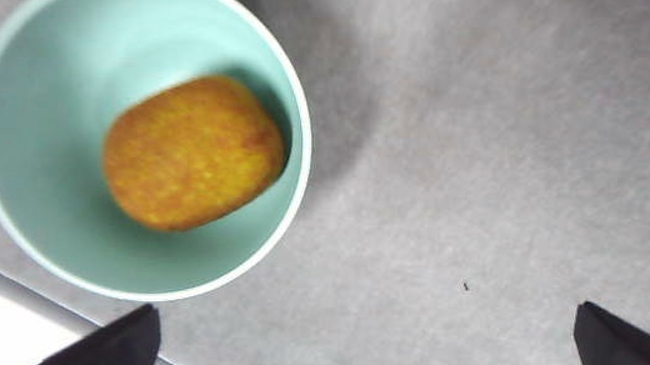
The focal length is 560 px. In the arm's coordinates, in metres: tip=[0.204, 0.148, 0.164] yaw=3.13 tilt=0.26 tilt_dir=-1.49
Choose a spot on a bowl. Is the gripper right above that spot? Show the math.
Bowl: at (33, 75)
Spot straight below the gripper: (375, 215)
Offset right in the image ≈ -0.133 m
Offset up in the image ≈ 0.059 m
Image right, in the arm's axes = (cos(yaw), sin(yaw)) = (cos(3.13), sin(3.13)) = (-1.000, 0.012)
Image up, in the arm's axes = (-sin(yaw), cos(yaw)) = (-0.012, -1.000)
Move = offset right × image right + offset up × image up = -0.133 × (-1.000, 0.012) + 0.059 × (-0.012, -1.000) = (0.132, -0.061) m
New position = tip + move = (0.204, 0.148) + (0.132, -0.061) = (0.336, 0.087) m
Distance to move = √(0.132² + (-0.061)²) = 0.145 m
Lined up (within 0.02 m)? 0.145 ≥ 0.02, so no
